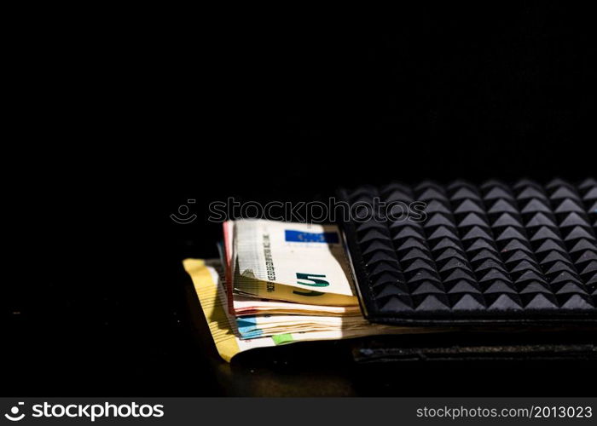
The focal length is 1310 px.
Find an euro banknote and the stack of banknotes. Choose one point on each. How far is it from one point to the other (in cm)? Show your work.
Euro banknote: pixel (228, 323), depth ≈ 35.1 cm
Stack of banknotes: pixel (281, 286), depth ≈ 34.7 cm
Difference across the image ≈ 1.7 cm
Depth difference = 35.1 − 34.7 = 0.4 cm
Total distance = √(difference across the image² + depth difference²) = √(1.7² + 0.4²) = 1.7 cm
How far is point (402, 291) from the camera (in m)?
0.338
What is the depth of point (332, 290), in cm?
34.8
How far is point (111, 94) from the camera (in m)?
0.400
